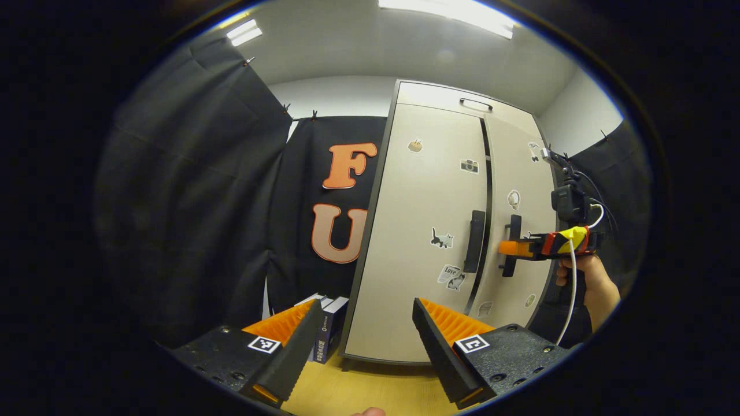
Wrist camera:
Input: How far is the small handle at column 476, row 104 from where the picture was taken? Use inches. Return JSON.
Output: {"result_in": 16.9}
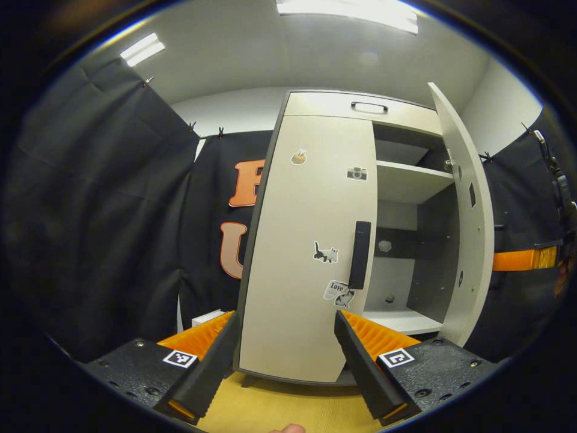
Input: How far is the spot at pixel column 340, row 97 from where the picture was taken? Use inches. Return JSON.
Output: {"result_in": 19.3}
